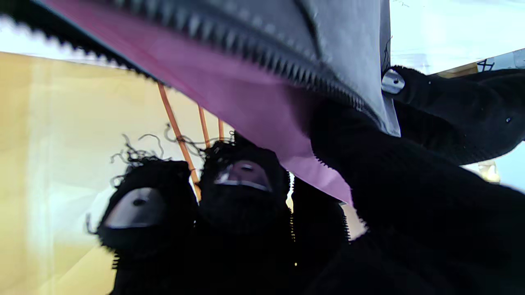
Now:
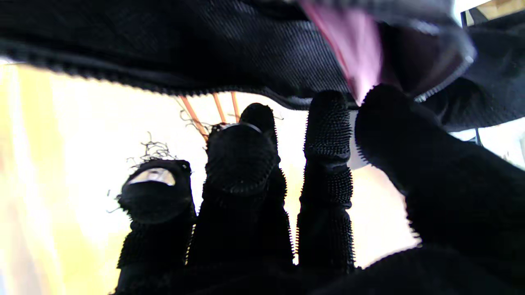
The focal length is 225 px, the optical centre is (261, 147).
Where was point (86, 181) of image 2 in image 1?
[45, 184]
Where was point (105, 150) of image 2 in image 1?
[74, 153]
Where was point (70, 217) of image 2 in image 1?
[15, 223]
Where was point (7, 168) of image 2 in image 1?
out of view
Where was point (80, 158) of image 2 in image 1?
[44, 158]
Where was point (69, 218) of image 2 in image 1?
[15, 223]
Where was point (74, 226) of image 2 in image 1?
[18, 234]
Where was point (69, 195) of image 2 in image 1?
[21, 197]
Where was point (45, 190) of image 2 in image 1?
out of view
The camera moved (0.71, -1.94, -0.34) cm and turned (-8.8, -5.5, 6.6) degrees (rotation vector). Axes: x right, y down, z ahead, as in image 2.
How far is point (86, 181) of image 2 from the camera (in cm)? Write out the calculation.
Same point in image 1: (45, 184)
Lens distortion: small
Corrected for the turn = (45, 184) rotated by (8.8, 5.5, -6.6) degrees = (90, 169)
Shift in y = 169 - 181 = -12 px
Pixels from centre = 169 - 147 = 22 px
Depth = (focal length · move down - pixels from centre · move ahead) / shift = (225 · (-1.94) - 22 · (-0.34)) / (-12) = (-436.5 - (-7.48)) / (-12) = -429.02 / (-12) = 35.8 cm
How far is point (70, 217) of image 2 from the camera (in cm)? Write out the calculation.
Same point in image 1: (15, 223)
Lens distortion: too large to triangulate
Estimated depth ≈ 34.2 cm
